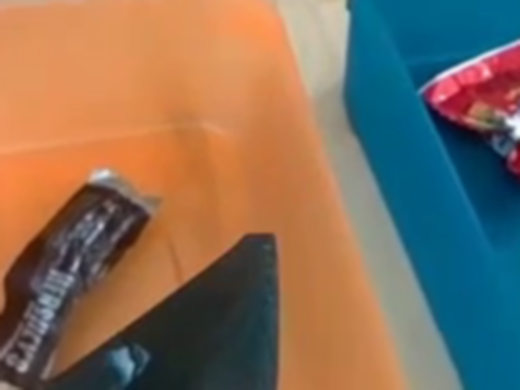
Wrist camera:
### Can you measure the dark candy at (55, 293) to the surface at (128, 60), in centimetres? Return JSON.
{"answer_cm": 8.2}

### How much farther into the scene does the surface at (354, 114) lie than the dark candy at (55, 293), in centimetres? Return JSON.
{"answer_cm": 5.9}

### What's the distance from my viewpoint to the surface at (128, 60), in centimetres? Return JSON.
{"answer_cm": 27.8}

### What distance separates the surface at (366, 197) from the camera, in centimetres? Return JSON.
{"answer_cm": 30.4}

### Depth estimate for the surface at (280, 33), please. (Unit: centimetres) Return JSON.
{"answer_cm": 25.3}

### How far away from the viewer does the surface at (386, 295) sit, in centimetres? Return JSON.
{"answer_cm": 28.5}

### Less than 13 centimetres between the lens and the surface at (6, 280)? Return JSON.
{"answer": false}

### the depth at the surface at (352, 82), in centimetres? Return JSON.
{"answer_cm": 30.3}

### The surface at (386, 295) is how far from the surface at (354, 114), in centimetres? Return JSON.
{"answer_cm": 7.2}

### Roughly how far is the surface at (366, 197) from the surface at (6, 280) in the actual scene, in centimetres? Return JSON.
{"answer_cm": 12.9}

